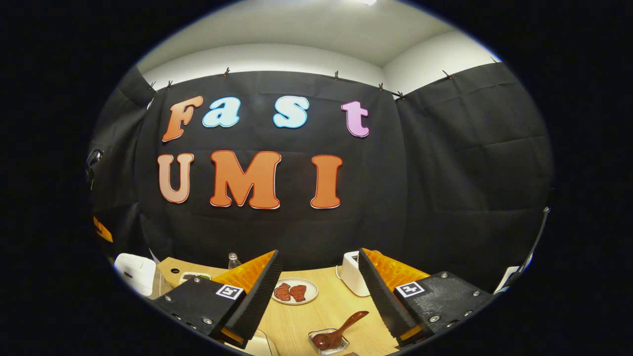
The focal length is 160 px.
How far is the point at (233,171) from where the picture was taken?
71.0 cm
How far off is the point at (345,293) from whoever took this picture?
48.2 cm
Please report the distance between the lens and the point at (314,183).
81.5 cm
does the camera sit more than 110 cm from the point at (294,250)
no
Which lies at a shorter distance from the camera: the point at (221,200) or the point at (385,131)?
the point at (221,200)
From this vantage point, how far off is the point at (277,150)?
77.0 cm
